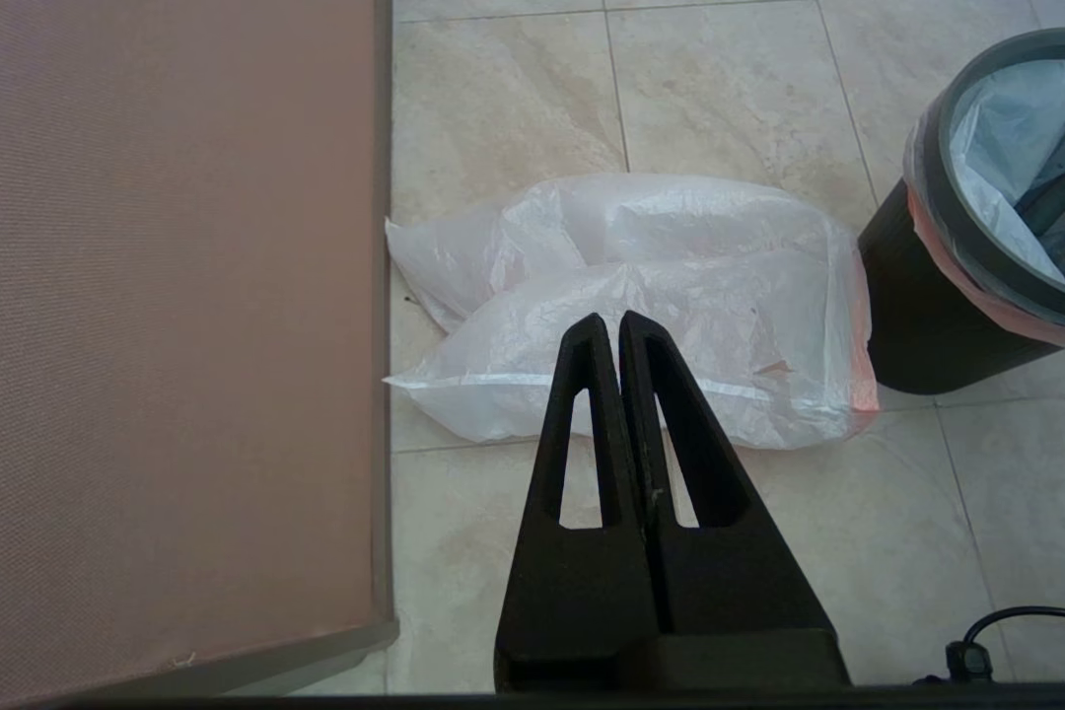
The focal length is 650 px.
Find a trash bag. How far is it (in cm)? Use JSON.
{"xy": [707, 252], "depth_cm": 68.3}
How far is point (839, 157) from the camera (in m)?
0.871
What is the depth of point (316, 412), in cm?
54.6
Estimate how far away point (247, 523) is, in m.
0.437
